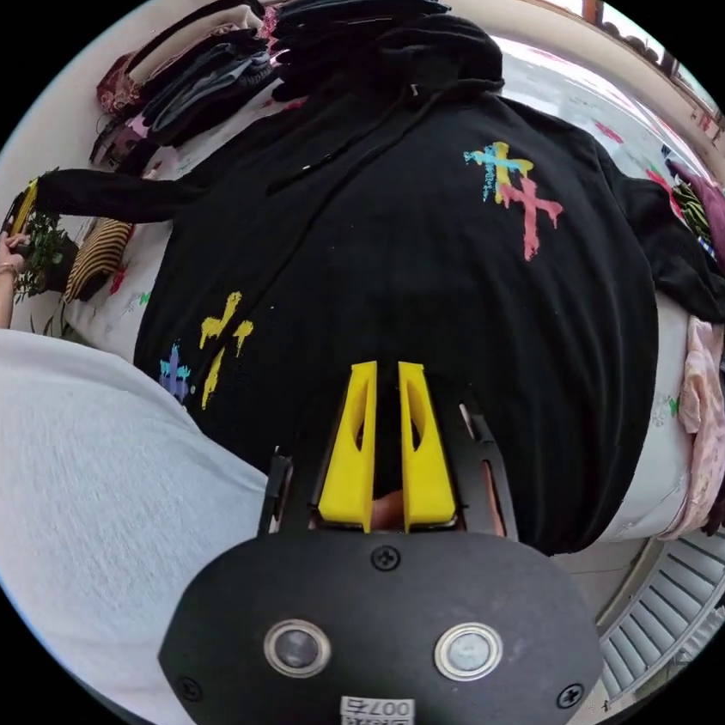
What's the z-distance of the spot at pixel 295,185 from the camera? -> About 23.0 cm
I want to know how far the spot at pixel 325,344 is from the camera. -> About 19.1 cm
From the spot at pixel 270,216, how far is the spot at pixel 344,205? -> About 8.6 cm
